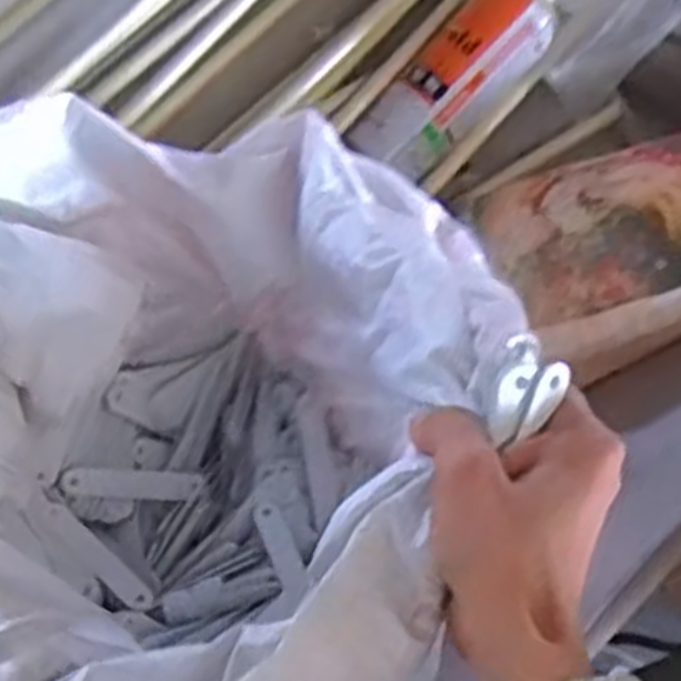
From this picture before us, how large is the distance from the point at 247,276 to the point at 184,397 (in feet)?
0.404

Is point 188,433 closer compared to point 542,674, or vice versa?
point 542,674

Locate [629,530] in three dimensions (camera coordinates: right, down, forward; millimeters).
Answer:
(155, 104, 591)

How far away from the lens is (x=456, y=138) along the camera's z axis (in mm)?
820

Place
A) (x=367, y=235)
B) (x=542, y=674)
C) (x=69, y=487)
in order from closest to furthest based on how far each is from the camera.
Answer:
(x=542, y=674), (x=367, y=235), (x=69, y=487)

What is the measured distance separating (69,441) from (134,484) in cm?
4.9

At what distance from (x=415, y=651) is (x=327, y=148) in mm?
276

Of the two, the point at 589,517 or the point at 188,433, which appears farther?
the point at 188,433

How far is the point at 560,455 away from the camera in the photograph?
0.386 metres

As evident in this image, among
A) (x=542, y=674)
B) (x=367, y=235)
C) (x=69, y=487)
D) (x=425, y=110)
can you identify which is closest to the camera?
(x=542, y=674)

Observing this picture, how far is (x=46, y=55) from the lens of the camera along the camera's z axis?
78.2cm

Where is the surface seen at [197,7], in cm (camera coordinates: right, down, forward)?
(-10.8, -24.2, 82.2)

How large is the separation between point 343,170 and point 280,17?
1.120 feet

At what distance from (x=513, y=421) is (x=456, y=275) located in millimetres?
91

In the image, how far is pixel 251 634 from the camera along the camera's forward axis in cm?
40.6

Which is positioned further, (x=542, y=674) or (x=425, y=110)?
(x=425, y=110)

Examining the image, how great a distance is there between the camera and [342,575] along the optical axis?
386 millimetres

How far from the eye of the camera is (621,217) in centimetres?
73.1

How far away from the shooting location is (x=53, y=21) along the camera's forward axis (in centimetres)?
78.6

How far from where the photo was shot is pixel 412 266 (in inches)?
18.68

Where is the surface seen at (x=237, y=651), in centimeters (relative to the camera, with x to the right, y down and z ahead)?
(-3.9, 12.1, 40.2)

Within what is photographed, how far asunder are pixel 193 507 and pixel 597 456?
31.8 cm

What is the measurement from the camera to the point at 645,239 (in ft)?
2.342
